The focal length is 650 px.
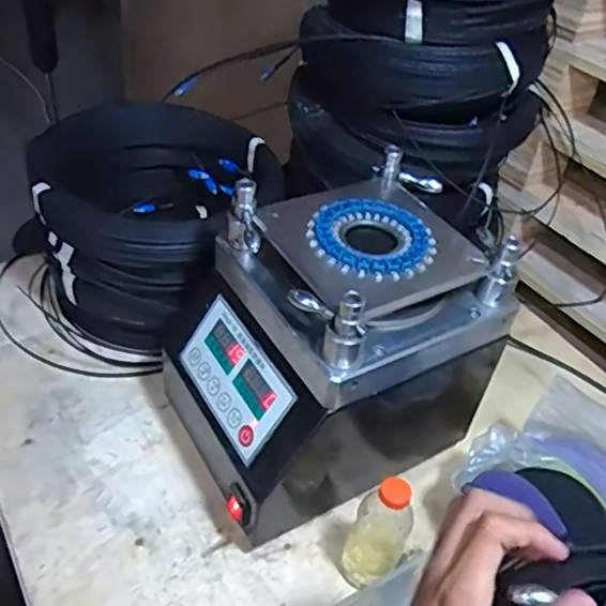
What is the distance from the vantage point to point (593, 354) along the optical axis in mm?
1020

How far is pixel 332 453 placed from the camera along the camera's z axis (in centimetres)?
72.3

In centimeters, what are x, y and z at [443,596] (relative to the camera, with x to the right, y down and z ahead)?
(7.7, 16.0, 35.4)

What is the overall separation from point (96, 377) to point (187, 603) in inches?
12.02

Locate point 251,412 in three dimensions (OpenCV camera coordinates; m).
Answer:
(-0.049, 0.103, 0.609)

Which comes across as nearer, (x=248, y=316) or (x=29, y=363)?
(x=248, y=316)

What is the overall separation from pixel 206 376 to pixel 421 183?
30.5cm

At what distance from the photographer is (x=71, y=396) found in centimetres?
77.3

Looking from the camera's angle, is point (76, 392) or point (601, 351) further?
point (601, 351)

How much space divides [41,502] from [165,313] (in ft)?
0.816

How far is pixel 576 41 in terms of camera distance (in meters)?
0.929

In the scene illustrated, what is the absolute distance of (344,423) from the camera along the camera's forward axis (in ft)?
2.342

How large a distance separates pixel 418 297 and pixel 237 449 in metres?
0.218

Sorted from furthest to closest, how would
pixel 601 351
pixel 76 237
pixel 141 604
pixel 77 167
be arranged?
pixel 601 351
pixel 77 167
pixel 76 237
pixel 141 604

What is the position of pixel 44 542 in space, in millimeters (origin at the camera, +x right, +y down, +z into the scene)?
(-258, 238, 646)

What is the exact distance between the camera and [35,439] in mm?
727

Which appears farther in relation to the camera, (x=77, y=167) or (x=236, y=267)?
(x=77, y=167)

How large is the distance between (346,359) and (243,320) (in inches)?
5.73

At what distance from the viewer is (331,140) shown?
93.0cm

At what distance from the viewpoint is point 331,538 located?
670mm

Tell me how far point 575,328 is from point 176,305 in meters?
0.645

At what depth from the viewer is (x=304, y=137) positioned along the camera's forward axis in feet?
3.114

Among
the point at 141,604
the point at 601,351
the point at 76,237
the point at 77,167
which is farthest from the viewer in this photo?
the point at 601,351
